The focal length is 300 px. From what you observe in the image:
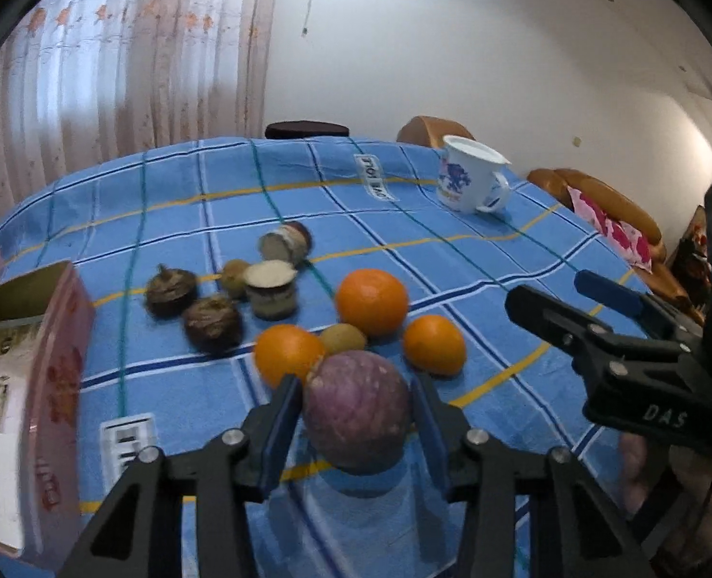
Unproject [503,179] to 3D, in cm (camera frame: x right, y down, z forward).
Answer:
(20.3, -15.4, 35.0)

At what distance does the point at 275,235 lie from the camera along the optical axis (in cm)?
21.5

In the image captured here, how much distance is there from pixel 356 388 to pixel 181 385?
0.342ft

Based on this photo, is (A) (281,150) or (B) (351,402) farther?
(A) (281,150)

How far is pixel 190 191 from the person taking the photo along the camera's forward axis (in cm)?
30.5

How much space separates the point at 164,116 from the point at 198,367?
58.83 inches

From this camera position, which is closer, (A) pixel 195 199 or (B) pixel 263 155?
(A) pixel 195 199

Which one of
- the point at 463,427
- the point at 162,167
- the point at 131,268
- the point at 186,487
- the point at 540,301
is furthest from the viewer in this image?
the point at 162,167

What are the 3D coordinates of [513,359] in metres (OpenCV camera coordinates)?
(0.113, 0.049, 0.184)

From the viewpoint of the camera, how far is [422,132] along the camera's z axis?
132.2 centimetres

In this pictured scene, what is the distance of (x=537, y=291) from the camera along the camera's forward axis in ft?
0.36

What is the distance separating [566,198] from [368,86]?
1.89m

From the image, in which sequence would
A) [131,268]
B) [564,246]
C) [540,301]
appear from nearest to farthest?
[540,301], [131,268], [564,246]

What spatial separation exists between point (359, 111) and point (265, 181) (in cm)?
225.0

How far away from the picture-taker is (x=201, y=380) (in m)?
0.14

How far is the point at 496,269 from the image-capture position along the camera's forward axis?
0.28 metres

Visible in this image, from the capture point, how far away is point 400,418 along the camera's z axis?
102 mm

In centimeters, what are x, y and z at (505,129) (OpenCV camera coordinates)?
(132.9, -144.2, 210.0)

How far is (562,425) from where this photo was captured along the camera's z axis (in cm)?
14.2

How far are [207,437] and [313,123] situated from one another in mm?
2308

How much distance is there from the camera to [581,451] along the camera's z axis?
0.13 meters

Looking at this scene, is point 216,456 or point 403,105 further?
point 403,105

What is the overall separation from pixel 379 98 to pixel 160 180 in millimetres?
2324
